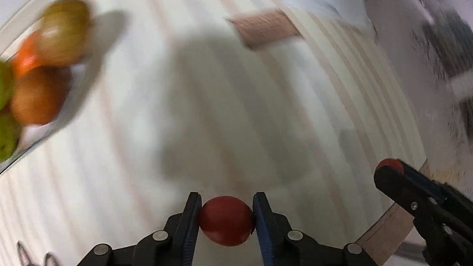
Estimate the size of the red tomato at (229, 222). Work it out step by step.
Actual span ≈ 3.2 cm
Edge pixels: (205, 202), (248, 238)
Apparent span = √((248 - 205)² + (238 - 202)²) = 56 px
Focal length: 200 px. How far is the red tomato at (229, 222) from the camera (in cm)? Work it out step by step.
Distance = focal length × actual span / apparent span = 200 × 3.2 / 56 = 11.4 cm
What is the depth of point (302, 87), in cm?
19.4
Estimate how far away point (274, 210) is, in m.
0.173
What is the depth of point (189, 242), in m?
0.084
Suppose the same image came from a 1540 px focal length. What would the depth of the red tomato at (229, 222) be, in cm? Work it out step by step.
Distance = focal length × actual span / apparent span = 1540 × 3.2 / 56 = 88.0 cm
